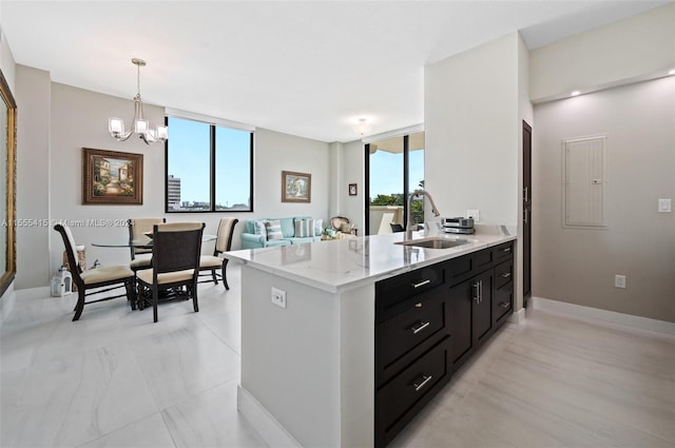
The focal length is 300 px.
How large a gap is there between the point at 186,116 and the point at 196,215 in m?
1.73

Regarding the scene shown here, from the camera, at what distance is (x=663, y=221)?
8.54ft

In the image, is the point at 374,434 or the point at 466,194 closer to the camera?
the point at 374,434

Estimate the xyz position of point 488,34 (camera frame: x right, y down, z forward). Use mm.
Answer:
(1421, -1783, 2834)

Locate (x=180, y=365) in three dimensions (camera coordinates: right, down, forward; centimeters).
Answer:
(-108, 98, 208)

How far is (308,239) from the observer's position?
651 cm

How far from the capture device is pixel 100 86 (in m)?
4.18

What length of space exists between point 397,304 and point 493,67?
2.78 m

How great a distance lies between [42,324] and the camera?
279 centimetres

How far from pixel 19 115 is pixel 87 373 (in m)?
3.49

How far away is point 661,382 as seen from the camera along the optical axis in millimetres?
1867

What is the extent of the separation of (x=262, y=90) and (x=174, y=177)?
230 cm

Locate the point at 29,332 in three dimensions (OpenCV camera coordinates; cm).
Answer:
(-267, 94, 261)

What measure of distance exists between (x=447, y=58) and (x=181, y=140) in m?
4.50

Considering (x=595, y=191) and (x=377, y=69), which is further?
(x=377, y=69)

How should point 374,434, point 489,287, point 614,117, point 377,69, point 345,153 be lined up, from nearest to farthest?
point 374,434, point 489,287, point 614,117, point 377,69, point 345,153

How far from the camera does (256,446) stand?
4.50 feet

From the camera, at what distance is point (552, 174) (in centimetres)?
318

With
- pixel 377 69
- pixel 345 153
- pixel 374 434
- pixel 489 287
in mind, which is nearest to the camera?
pixel 374 434

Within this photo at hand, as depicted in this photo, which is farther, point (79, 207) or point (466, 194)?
point (79, 207)

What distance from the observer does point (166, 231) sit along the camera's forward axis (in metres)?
2.94

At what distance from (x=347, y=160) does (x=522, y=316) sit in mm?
5599

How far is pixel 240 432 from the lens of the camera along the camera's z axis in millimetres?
1455
